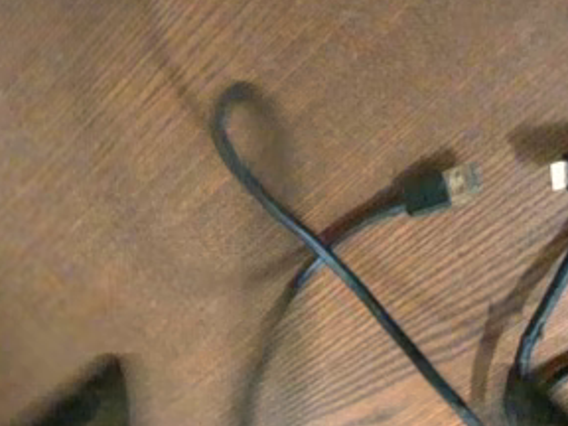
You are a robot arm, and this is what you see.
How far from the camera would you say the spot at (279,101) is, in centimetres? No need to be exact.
29

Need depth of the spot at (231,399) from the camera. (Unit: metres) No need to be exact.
0.33

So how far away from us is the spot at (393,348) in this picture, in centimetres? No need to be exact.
30

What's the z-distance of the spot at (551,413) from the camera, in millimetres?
76

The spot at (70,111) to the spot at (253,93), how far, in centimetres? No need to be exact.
9

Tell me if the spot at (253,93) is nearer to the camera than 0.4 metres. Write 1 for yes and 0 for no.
1

